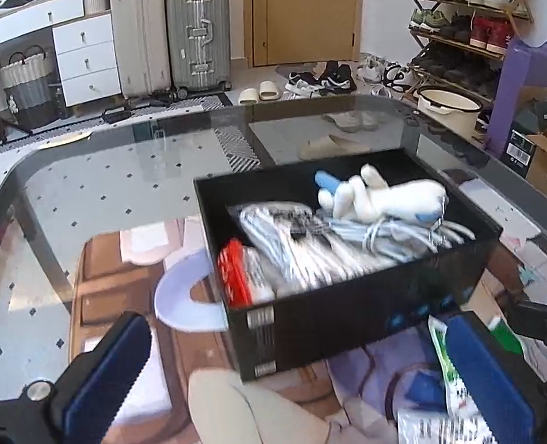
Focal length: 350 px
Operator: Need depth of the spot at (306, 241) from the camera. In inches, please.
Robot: The camera is 8.6in from the spot at (306, 241).
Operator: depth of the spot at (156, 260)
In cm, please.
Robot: I'd say 28.2cm.
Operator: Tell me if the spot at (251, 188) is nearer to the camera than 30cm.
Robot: Yep.
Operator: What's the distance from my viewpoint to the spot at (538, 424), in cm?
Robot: Close to 4.9cm.
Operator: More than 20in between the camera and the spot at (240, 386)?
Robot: Nope.
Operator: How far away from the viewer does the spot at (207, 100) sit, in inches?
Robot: It's 73.0in away.
